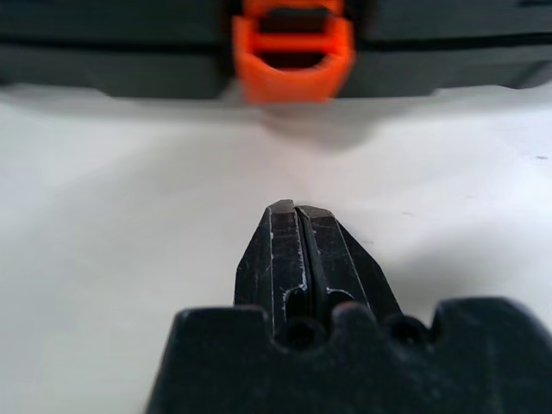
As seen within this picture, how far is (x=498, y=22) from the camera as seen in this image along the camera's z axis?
0.313 feet

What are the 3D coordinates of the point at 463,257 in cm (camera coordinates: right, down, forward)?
(5.9, 1.6, 10.6)

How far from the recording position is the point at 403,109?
4.84 inches

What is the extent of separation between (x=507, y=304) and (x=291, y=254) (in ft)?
0.130

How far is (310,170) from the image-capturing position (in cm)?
11.2

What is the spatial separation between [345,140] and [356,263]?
0.058 m

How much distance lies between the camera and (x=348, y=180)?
112 millimetres

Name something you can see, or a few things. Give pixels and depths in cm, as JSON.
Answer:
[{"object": "latch", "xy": [294, 52], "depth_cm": 9.3}]

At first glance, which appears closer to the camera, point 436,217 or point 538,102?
point 436,217

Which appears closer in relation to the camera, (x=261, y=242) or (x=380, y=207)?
(x=261, y=242)

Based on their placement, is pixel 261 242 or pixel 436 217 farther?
pixel 436 217

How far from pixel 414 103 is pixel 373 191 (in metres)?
0.040

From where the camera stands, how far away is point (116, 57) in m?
0.092

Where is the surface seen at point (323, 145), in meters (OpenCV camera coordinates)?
(0.017, -0.021, 0.116)

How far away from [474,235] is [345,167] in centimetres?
4.6

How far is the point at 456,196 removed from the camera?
11.1 centimetres

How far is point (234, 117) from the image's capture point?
115 millimetres

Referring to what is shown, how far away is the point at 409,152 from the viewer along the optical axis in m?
0.118
